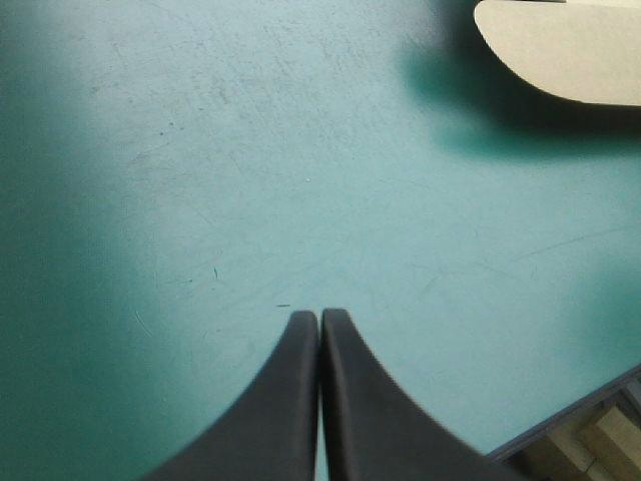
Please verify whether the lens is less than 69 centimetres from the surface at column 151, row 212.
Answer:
yes
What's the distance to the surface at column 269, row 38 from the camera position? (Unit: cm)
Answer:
49.1 centimetres
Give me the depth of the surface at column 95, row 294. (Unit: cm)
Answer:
31.5 centimetres
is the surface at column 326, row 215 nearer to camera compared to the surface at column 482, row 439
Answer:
no
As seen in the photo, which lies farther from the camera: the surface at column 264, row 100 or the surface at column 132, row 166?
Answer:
the surface at column 264, row 100
